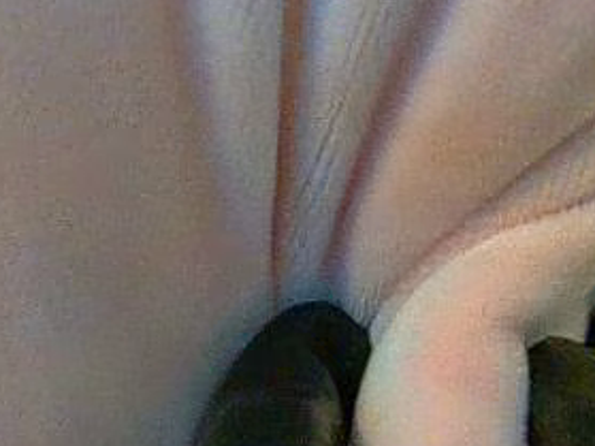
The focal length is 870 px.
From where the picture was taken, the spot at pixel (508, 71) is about 3.3 in away.
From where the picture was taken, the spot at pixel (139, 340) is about 3.4 in away.
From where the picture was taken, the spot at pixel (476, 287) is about 3.5 in away.
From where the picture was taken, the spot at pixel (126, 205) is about 3.2 in away.
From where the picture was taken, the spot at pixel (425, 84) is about 3.3 in away.
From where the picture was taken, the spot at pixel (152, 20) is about 3.0 in away.
